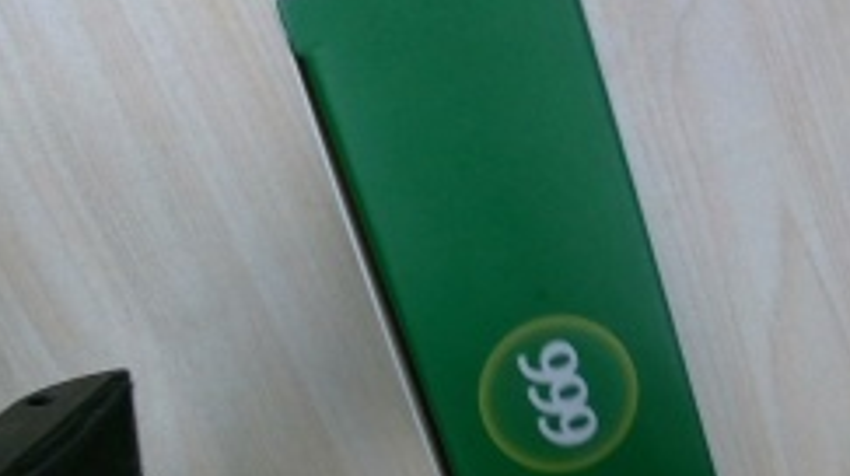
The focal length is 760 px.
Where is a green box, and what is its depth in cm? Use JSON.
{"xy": [442, 43], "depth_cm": 7.2}
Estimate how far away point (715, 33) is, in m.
0.213
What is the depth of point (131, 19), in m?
0.200
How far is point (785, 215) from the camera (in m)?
0.224
